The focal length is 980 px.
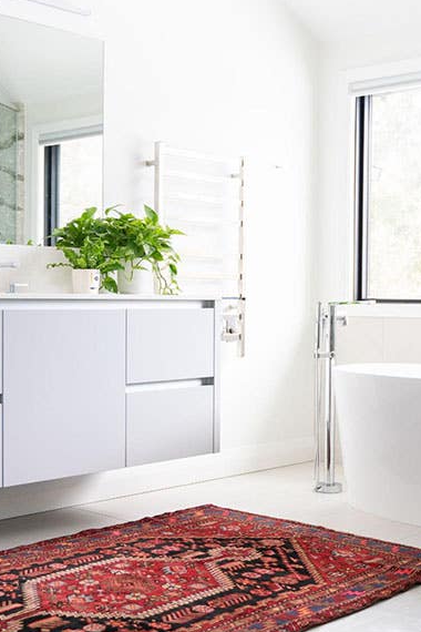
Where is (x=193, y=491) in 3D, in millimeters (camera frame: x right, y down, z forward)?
(-82, 838, 4650)

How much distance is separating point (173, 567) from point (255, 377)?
6.84 feet

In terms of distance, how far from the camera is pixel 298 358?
5559mm

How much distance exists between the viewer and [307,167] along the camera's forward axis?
5.61m

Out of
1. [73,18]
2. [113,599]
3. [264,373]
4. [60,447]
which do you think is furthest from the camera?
[264,373]

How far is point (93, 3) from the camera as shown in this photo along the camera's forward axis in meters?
4.38

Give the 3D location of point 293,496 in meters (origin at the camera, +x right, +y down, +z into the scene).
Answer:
(0.39, 0.84, 4.56)

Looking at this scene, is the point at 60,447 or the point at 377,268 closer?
the point at 60,447

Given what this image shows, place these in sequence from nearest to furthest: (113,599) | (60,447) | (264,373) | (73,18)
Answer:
(113,599) < (60,447) < (73,18) < (264,373)

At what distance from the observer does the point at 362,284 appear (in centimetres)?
559

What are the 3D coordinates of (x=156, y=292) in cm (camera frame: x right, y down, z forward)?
(-25, -11, 453)

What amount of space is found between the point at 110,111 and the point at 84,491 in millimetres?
1712

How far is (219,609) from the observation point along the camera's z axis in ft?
9.19

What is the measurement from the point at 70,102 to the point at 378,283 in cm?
213

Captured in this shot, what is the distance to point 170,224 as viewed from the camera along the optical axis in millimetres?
4747

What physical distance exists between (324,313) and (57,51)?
175 centimetres

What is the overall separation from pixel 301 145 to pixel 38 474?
2.80 metres

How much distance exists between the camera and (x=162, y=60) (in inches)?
185

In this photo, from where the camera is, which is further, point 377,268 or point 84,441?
point 377,268

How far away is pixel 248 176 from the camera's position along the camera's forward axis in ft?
17.1

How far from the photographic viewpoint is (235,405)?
5.13 metres

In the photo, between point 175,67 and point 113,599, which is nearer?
point 113,599

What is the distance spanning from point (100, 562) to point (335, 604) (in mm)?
865
